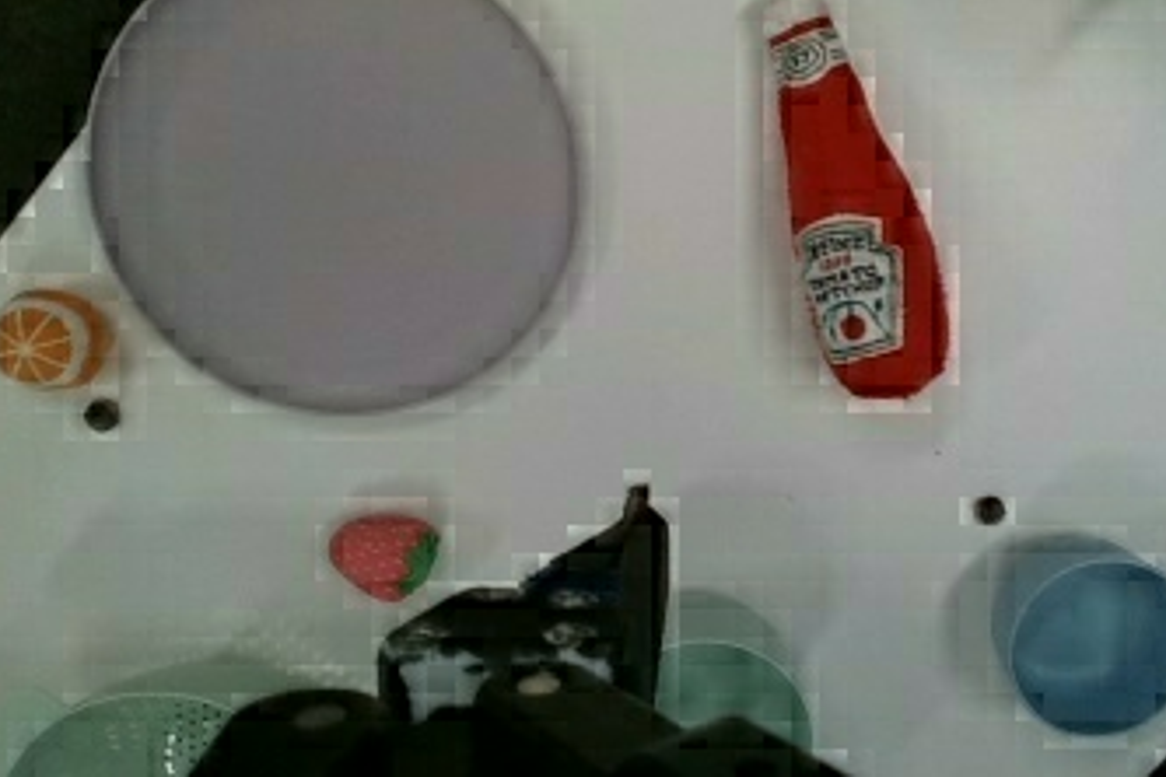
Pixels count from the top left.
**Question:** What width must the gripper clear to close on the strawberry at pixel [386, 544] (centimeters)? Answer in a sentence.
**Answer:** Width-wise, the strawberry at pixel [386, 544] comes in at 4.3 centimetres.

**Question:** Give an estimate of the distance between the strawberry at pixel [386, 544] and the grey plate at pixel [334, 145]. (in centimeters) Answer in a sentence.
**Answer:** distance from the strawberry at pixel [386, 544] to the grey plate at pixel [334, 145] is roughly 19.2 centimetres

